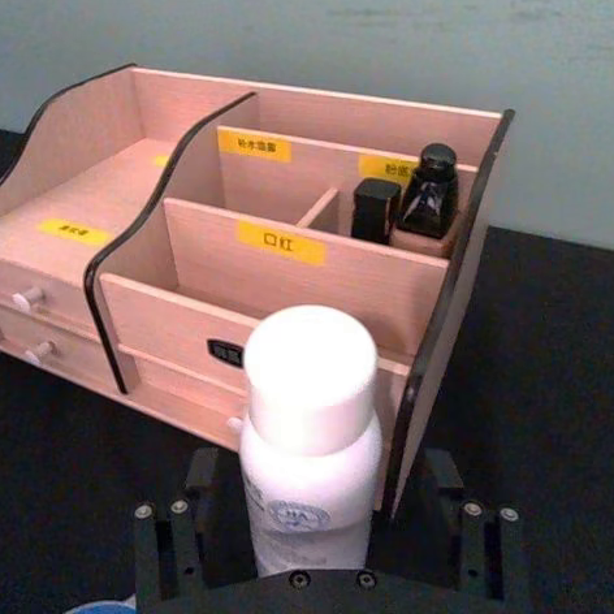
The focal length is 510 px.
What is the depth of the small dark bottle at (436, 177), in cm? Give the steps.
Real size ≈ 4.1 cm
Endpoints: (421, 233), (446, 146)
Apparent size = √((446 - 421)² + (233 - 146)²) = 91 px
Distance from the camera = focal length × real size / apparent size = 510 × 4.1 / 91 = 23.0 cm
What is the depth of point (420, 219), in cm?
24.3
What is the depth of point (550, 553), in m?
0.233
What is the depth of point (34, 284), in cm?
28.8
